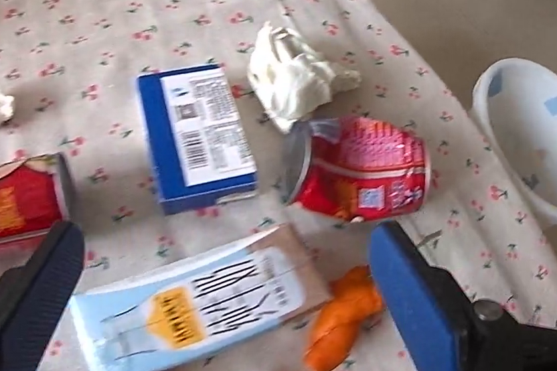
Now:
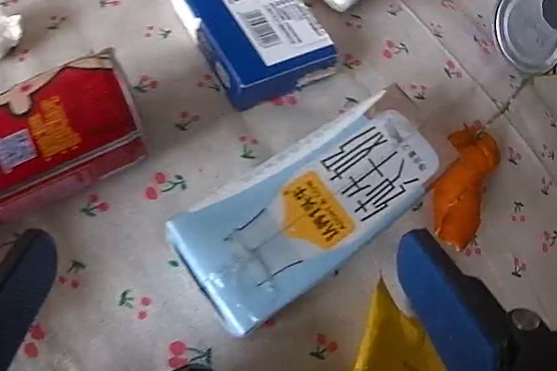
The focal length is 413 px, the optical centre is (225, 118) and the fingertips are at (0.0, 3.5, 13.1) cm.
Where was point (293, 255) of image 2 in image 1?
[149, 345]
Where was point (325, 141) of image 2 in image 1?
[204, 264]
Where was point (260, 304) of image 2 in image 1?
out of view
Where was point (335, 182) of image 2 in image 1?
[198, 299]
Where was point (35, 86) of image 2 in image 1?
out of view
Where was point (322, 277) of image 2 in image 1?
[167, 367]
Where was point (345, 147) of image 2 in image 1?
[217, 273]
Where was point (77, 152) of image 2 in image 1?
[21, 230]
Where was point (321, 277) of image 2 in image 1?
[170, 366]
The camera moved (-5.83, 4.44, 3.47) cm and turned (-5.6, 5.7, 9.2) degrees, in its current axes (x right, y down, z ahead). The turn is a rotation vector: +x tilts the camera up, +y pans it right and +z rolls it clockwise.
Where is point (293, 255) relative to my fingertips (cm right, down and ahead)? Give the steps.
Same point in image 1: (149, 345)
Lens distortion: significant, but it mostly cancels in the depth
Corrected for the turn = (149, 345) rotated by (5.6, -5.7, -9.2) degrees = (144, 311)
Shift in x = 144 − 293 = -149 px
Pixels from centre = 144 − 225 = -81 px
Depth = (focal length × move right − pixels from centre × move ahead) ÷ shift = (413 × (-5.83) − (-81) × 3.47) ÷ (-149) = (-2407.79 − (-281.07)) ÷ (-149) = -2126.72 ÷ (-149) = 14.3 cm
Right of the camera ≈ 2.5 cm
Down from the camera ≈ 5.0 cm
Offset = (right, down, depth) − fingertips = (2.5, 5.0, 14.3) − (0.0, 3.5, 13.1) = (2.5, 1.5, 1.2) cm
Between the fingers? maybe
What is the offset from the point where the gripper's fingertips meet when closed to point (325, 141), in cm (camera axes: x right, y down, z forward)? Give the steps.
Same point in image 1: (204, 264)
Lens distortion: small
Corrected for the turn = (204, 264) rotated by (5.6, -5.7, -9.2) degrees = (184, 226)
Shift in x = 184 − 325 = -141 px
Pixels from centre = 184 − 225 = -41 px
Depth = (focal length × move right − pixels from centre × move ahead) ÷ shift = (413 × (-5.83) − (-41) × 3.47) ÷ (-141) = (-2407.79 − (-142.27)) ÷ (-141) = -2265.52 ÷ (-141) = 16.1 cm
Right of the camera = (x − centre x) × depth ÷ focal length = (325 − 225) × 16.1 ÷ 413 = 3.9 cm
Down from the camera = (y − centre y) × depth ÷ focal length = (141 − 118) × 16.1 ÷ 413 = 0.9 cm
Offset = (right, down, depth) − fingertips = (3.9, 0.9, 16.1) − (0.0, 3.5, 13.1) = (3.9, -2.6, 3.0) cm
Between the fingers? no
